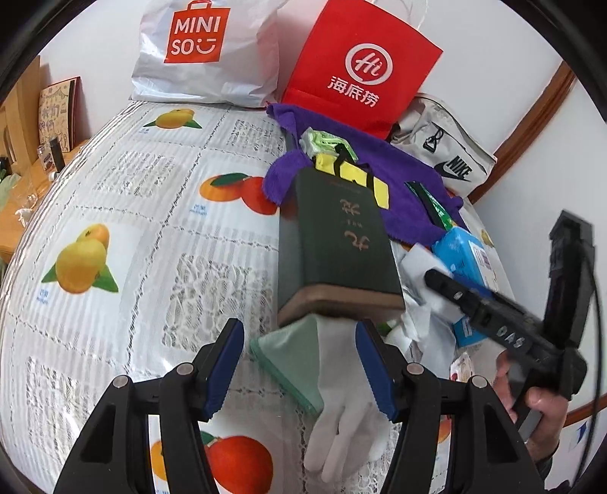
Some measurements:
Say the depth of the dark green box at (334, 243).
Options: 150 millimetres | 237 millimetres
150 millimetres
Which of point (432, 182) and point (338, 412) is the camera farther from?
Options: point (338, 412) | point (432, 182)
point (432, 182)
From where the camera stands, is point (312, 112) or the white glove at (345, 410) closer?
Options: point (312, 112) | the white glove at (345, 410)
the white glove at (345, 410)
How far is it from point (312, 112) over to the dark green box at (334, 243)?
Options: 1263 millimetres | 601 millimetres | 286 millimetres
286 millimetres
Could you estimate how far the pale green cloth at (292, 353) is from the camera?
Options: 495 millimetres | 217 millimetres | 144 millimetres | 328 millimetres
144 millimetres
